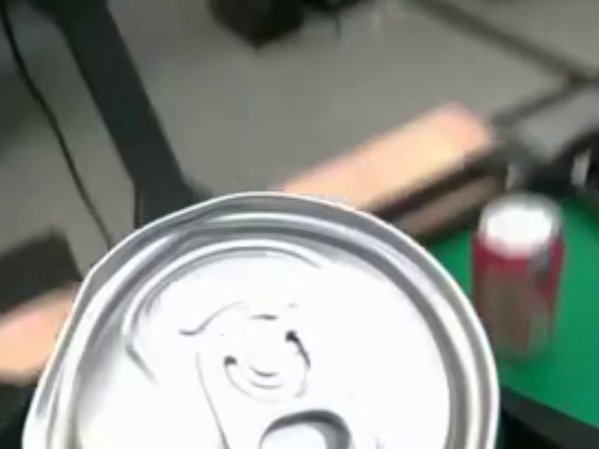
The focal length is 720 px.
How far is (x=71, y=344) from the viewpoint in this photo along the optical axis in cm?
8.7

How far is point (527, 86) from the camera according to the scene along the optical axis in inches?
94.72

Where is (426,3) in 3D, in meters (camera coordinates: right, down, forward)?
(0.472, -0.852, 2.970)

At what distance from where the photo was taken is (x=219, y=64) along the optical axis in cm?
291.4

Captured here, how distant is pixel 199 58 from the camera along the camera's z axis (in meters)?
2.982

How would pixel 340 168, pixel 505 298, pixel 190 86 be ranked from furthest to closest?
1. pixel 190 86
2. pixel 340 168
3. pixel 505 298

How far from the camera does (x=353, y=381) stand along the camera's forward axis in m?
0.087

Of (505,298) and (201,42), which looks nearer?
(505,298)

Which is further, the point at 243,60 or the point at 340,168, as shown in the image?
the point at 243,60

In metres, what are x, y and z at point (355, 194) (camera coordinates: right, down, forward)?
(0.057, -0.030, 0.799)

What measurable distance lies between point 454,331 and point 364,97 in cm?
248.6

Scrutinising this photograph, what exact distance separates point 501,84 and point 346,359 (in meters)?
2.478

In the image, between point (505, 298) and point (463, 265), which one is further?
point (463, 265)

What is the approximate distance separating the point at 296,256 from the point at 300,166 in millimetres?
2199

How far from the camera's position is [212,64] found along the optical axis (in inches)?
115.24

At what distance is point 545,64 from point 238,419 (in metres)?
2.579

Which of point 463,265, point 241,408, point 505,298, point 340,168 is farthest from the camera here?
point 340,168

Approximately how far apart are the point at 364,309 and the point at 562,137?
87.76 inches

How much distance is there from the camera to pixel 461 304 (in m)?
0.093

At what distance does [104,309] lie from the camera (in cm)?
8.9

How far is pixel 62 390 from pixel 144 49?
324.3 centimetres

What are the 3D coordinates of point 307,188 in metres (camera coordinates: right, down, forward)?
(0.005, -0.039, 0.827)

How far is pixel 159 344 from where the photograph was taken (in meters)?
0.087
